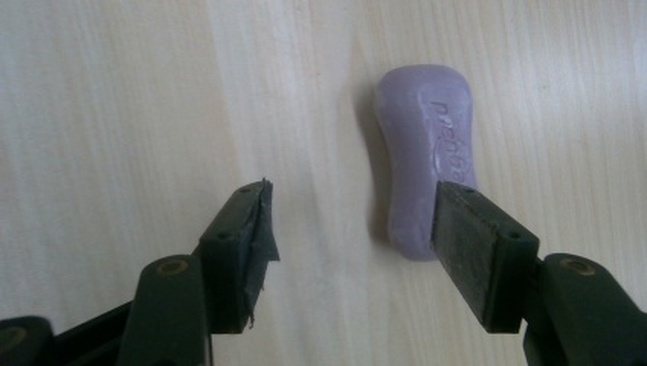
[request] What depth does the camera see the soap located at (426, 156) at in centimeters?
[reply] 15 cm
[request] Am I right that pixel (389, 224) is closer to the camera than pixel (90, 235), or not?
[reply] No
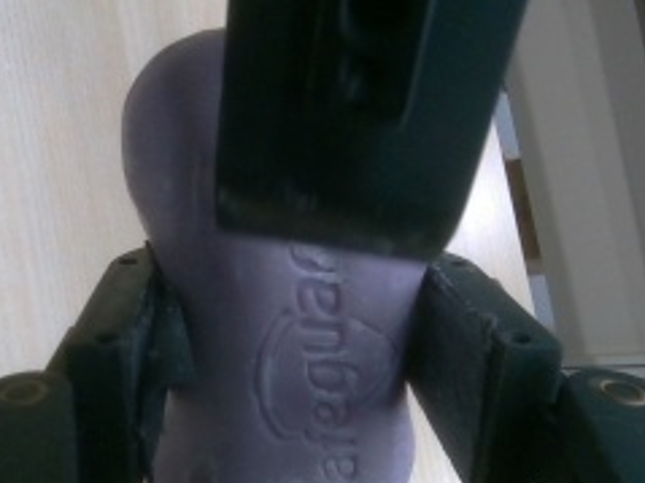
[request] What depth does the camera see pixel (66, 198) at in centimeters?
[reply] 19 cm
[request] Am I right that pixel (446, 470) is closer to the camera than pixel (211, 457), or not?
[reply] No
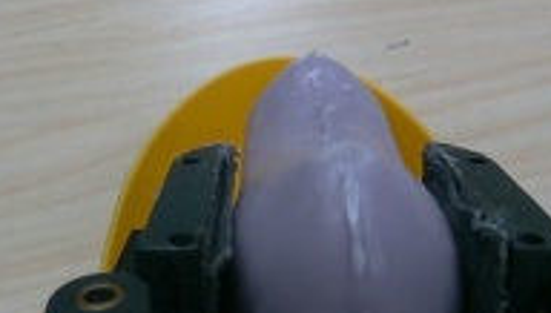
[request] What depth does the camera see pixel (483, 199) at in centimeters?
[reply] 8 cm
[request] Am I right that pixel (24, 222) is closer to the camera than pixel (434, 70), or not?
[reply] Yes
